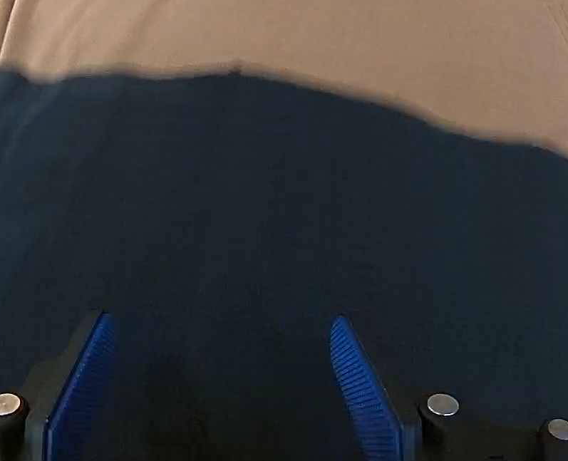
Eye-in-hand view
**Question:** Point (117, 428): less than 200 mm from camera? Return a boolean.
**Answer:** True

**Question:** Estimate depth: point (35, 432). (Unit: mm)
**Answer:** Approximately 62 mm.

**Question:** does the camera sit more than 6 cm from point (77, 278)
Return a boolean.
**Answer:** True

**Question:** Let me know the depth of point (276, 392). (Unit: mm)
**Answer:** Approximately 122 mm.

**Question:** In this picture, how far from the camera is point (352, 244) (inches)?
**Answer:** Approximately 5.3 in.

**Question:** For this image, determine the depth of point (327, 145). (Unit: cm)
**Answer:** Approximately 14.5 cm.

